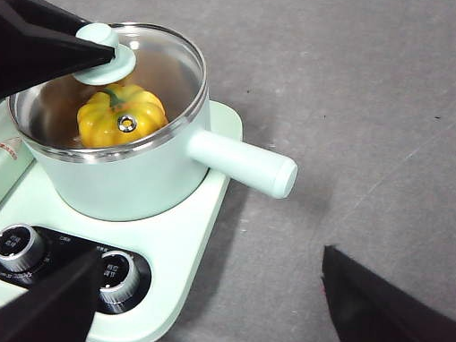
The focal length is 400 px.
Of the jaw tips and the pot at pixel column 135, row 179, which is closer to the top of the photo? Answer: the pot at pixel column 135, row 179
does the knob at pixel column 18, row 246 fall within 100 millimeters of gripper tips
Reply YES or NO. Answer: NO
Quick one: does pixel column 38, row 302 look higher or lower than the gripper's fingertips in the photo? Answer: lower
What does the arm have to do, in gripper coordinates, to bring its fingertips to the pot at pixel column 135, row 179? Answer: 57 millimeters to the left, then 48 millimeters down, then 174 millimeters forward
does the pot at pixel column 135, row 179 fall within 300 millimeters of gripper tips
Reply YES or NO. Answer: YES
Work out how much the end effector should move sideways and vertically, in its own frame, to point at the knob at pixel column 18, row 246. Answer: 148 millimeters to the left, then 99 millimeters down
